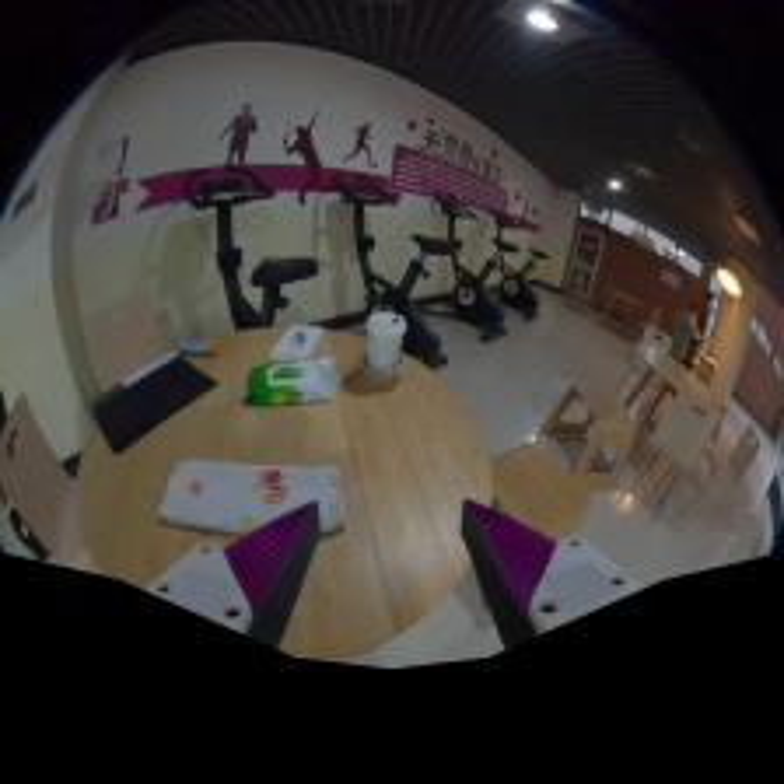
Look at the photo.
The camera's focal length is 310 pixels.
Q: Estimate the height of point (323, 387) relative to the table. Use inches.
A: 1.2 in
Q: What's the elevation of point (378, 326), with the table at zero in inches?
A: 5.6 in
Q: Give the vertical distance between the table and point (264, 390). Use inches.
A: 1.1 in
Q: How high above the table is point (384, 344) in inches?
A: 3.9 in
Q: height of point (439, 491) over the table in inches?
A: 0.0 in
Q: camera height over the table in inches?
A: 15.8 in
